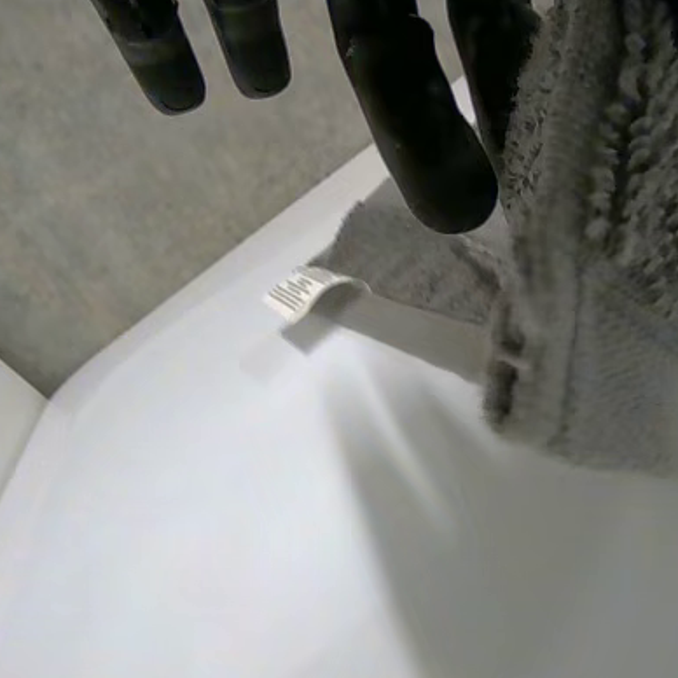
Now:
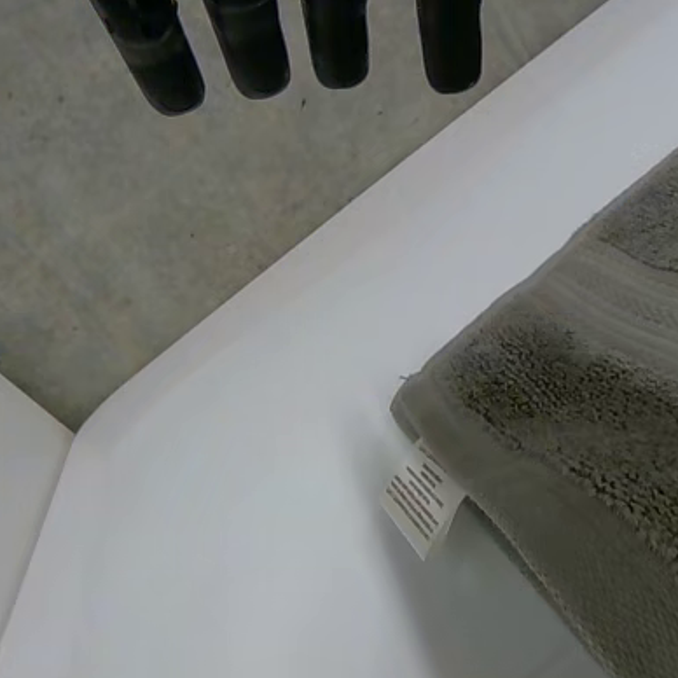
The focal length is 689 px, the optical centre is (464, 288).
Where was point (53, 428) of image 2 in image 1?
[27, 392]
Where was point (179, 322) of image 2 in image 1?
[155, 292]
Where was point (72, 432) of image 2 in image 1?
[46, 398]
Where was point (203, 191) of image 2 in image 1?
[180, 162]
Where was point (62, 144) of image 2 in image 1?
[39, 112]
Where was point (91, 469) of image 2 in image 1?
[59, 429]
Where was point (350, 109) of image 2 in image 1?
[328, 84]
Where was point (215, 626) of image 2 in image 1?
[148, 559]
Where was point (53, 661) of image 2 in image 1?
[0, 600]
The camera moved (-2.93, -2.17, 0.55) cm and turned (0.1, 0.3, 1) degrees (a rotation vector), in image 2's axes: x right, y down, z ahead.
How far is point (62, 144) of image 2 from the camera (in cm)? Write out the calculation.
In image 1: (39, 112)
Lens distortion: small
With the camera's turn undone = (39, 112) rotated by (-0.1, -0.3, -1) degrees = (31, 120)
Disparity in x = 31 - 62 = -31 px
Pixels from centre = 31 - 464 = -433 px
Depth = (focal length × move right - pixels from centre × move ahead) / disparity = (689 × (-2.93) - (-433) × 0.55) / (-31) = (-2018.77 - (-238.15)) / (-31) = -1780.62 / (-31) = 57.4 cm
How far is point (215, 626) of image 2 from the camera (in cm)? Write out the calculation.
In image 1: (148, 559)
Lens distortion: small
With the camera's turn undone = (148, 559) rotated by (-0.1, -0.3, -1) degrees = (148, 567)
Disparity in x = 148 - 215 = -67 px
Pixels from centre = 148 - 464 = -316 px
Depth = (focal length × move right - pixels from centre × move ahead) / disparity = (689 × (-2.93) - (-316) × 0.55) / (-67) = (-2018.77 - (-173.8)) / (-67) = -1844.97 / (-67) = 27.5 cm
